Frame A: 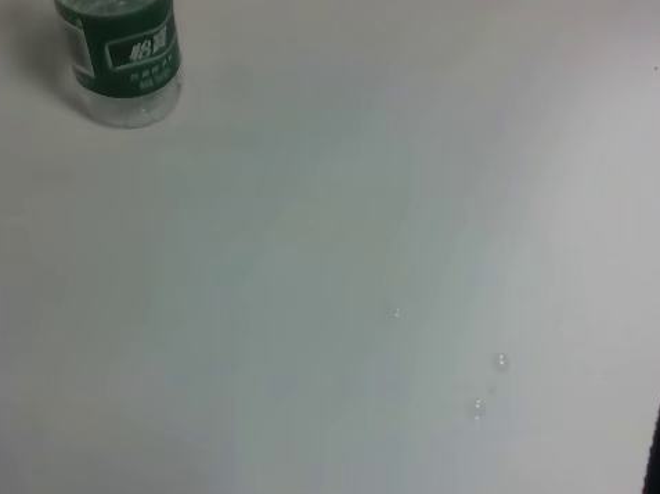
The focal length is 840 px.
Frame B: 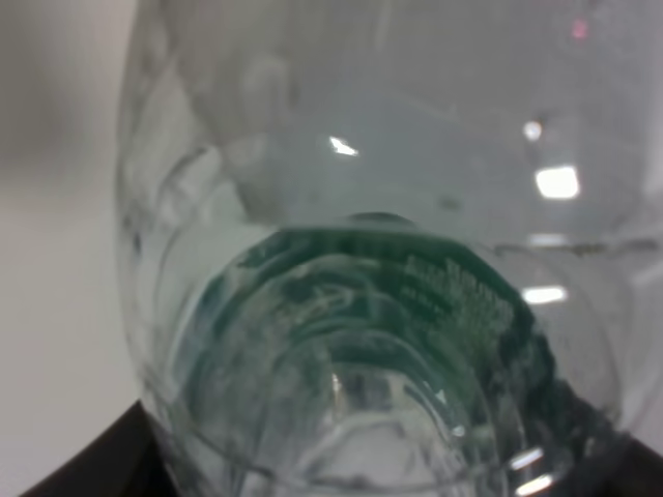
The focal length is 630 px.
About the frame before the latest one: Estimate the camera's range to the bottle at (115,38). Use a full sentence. The bottle at (115,38) sits 15.5 inches from the camera.
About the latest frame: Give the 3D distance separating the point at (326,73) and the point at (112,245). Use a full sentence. The real-world distance between the point at (326,73) and the point at (112,245) is approximately 4.9 inches.
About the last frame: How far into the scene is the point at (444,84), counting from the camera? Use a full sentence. The camera sees the point at (444,84) at a depth of 11.9 inches.
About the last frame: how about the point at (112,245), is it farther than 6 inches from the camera yes
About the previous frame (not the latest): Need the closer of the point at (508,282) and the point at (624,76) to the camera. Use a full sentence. Out of the point at (508,282) and the point at (624,76), closest to the camera is the point at (508,282).
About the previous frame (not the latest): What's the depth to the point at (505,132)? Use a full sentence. Along the camera's viewing axis, the point at (505,132) is 18.2 inches out.
